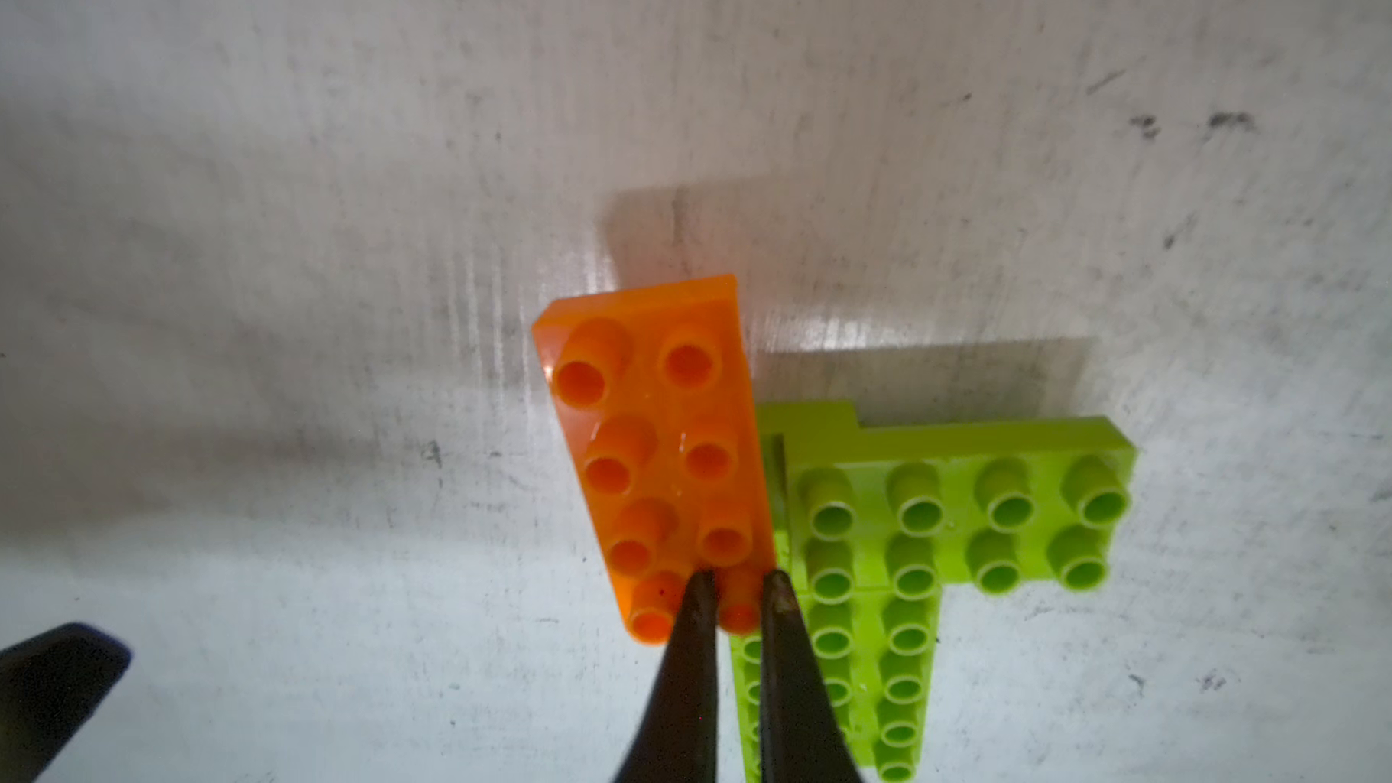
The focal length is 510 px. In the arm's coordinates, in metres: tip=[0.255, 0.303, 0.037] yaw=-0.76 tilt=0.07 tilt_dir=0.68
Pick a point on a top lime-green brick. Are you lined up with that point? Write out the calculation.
Top lime-green brick: pixel (990, 504)
Where the gripper would land: (734, 610)
Gap right in the image ~ 0.045 m
Gap up in the image ~ 0.019 m
Image right, in the arm's axes = (cos(yaw), sin(yaw)) = (cos(-0.76), sin(-0.76)) = (0.725, -0.689)
Image up, in the arm's axes = (-sin(yaw), cos(yaw)) = (0.689, 0.725)
Move = gap right * image right + gap up * image up = 0.045 * (0.725, -0.689) + 0.019 * (0.689, 0.725) = (0.046, -0.017) m
Target = tip + move = (0.255, 0.303) + (0.046, -0.017) = (0.301, 0.286) m
Distance to move = sqrt(0.046**2 + (-0.017)**2) = 0.049 m
Lined up (within 0.02 m)? 0.049 >= 0.02, so no
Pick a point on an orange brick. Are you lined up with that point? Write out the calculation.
Orange brick: pixel (644, 364)
Where the gripper would land: (734, 610)
Gap right in the image ~ -0.016 m
Gap up in the image ~ 0.044 m
Image right, in the arm's axes = (cos(yaw), sin(yaw)) = (cos(-0.76), sin(-0.76)) = (0.725, -0.689)
Image up, in the arm's axes = (-sin(yaw), cos(yaw)) = (0.689, 0.725)
Move = gap right * image right + gap up * image up = -0.016 * (0.725, -0.689) + 0.044 * (0.689, 0.725) = (0.019, 0.043) m
Target = tip + move = (0.255, 0.303) + (0.019, 0.043) = (0.274, 0.346) m
Distance to move = sqrt(0.019**2 + 0.043**2) = 0.047 m
Lined up (within 0.02 m)? 0.047 >= 0.02, so no
